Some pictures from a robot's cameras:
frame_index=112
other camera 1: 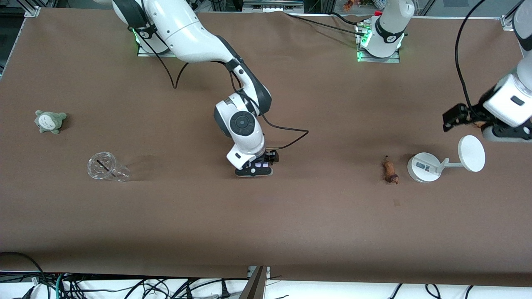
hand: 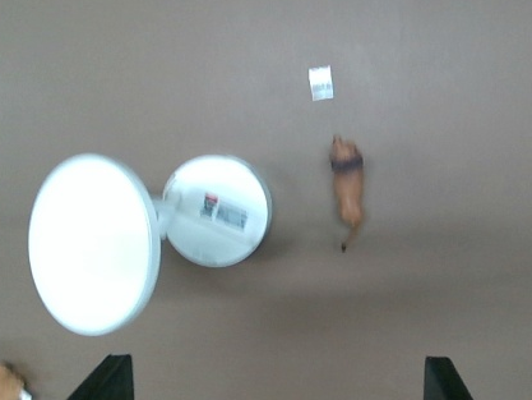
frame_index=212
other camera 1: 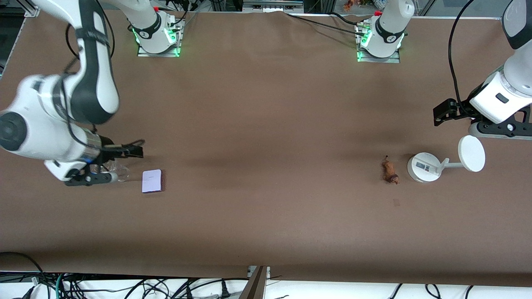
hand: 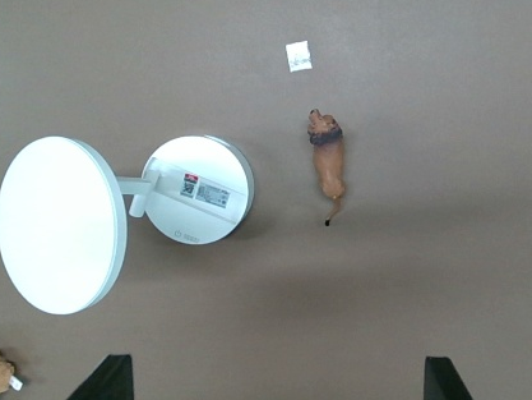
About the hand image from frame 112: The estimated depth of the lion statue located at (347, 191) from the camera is 20.0 in.
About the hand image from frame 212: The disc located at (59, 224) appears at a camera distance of 12.6 in.
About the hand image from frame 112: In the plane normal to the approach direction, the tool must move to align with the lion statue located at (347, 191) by 1.8 in to the right and 0.8 in up.
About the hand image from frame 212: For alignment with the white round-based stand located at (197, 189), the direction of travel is left.
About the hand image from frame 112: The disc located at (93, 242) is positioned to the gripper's left.
